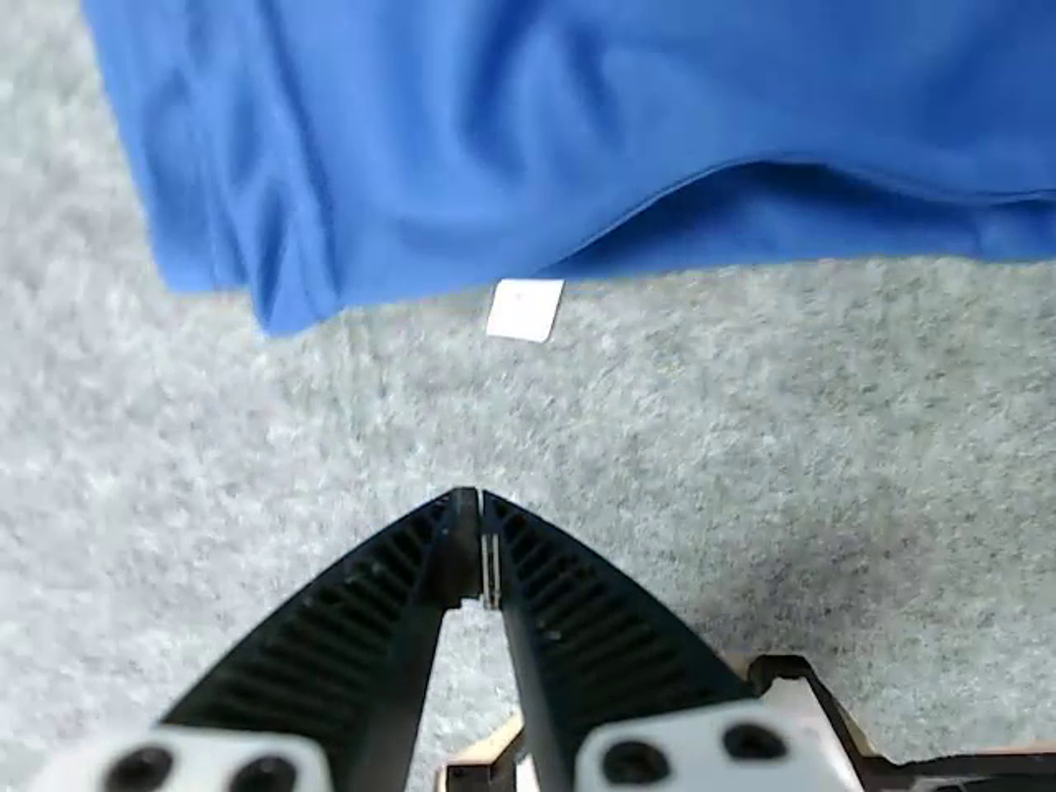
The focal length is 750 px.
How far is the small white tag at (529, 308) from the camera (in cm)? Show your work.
Physical size ≈ 1.5 cm
Opposite edges: (492, 303), (556, 312)
Size in pixels = √((556 - 492)² + (312 - 303)²) = 65 px
Distance = focal length × physical size / size in pixels = 750 × 1.5 / 65 = 17.3 cm
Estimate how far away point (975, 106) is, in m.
0.150
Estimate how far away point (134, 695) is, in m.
0.230
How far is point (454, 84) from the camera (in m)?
0.140
